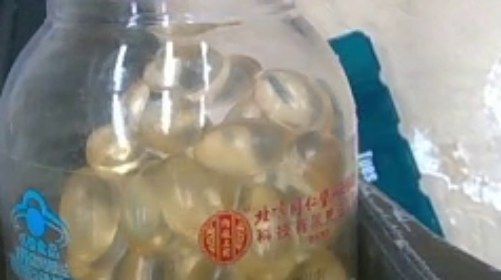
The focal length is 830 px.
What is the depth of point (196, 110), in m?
0.10
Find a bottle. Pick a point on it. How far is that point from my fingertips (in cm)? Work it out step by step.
Where the fingertips would meet: pixel (187, 188), depth ≈ 14.9 cm
Bottle: pixel (175, 123), depth ≈ 9.8 cm
Forward = object depth − fingertip depth = 9.8 − 14.9 = -5.1 cm
Right of the fingertips ≈ -0.1 cm
Down from the fingertips ≈ -1.4 cm
Total distance = √(forward² + right² + down²) = √((-5.1)² + (-0.1)² + (-1.4)²) = 5.3 cm
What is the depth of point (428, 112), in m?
0.39
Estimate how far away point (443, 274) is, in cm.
9.6
